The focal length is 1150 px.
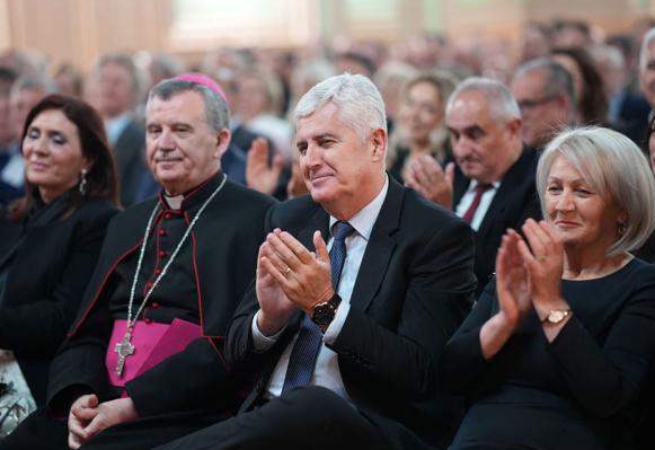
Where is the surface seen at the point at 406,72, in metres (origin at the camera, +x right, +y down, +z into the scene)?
(0.45, -0.87, 6.64)

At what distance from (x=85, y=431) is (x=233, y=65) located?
529cm

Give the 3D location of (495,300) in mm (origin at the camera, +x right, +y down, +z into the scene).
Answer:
(381, 172, 2624)

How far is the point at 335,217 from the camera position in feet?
9.29

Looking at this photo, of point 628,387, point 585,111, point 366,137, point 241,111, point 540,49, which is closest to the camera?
point 628,387

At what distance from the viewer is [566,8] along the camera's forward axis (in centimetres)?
1279

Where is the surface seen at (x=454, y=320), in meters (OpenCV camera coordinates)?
(0.30, 0.23, 2.74)

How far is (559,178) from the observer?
8.48 ft

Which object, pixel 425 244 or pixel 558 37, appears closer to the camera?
pixel 425 244

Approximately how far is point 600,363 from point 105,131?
6.50ft

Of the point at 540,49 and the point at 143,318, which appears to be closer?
the point at 143,318

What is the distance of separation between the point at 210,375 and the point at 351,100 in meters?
0.80

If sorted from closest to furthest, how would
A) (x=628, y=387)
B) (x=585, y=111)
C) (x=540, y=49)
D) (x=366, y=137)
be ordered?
(x=628, y=387) < (x=366, y=137) < (x=585, y=111) < (x=540, y=49)

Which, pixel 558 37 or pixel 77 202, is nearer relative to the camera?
pixel 77 202

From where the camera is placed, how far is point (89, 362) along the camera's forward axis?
322 centimetres

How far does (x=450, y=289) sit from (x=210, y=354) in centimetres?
67

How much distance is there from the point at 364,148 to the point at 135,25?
9.26 metres

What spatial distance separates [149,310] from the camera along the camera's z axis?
3215 mm

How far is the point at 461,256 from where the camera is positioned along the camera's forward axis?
276cm

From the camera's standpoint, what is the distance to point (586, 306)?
2503 millimetres

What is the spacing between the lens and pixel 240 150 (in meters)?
5.50

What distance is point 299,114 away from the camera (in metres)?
2.82

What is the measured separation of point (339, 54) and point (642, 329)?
22.0ft
